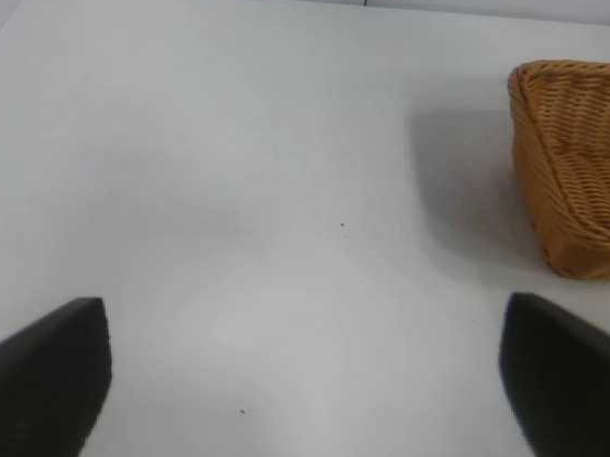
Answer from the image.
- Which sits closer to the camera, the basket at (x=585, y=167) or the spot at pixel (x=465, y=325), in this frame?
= spot at pixel (x=465, y=325)
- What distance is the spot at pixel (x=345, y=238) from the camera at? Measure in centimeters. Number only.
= 45.8
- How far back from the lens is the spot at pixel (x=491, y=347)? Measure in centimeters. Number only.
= 40.3
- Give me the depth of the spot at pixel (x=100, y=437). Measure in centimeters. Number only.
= 34.7
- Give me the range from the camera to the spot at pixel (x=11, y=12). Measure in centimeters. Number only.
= 61.9
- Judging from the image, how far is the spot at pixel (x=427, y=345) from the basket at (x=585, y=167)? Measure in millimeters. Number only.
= 238
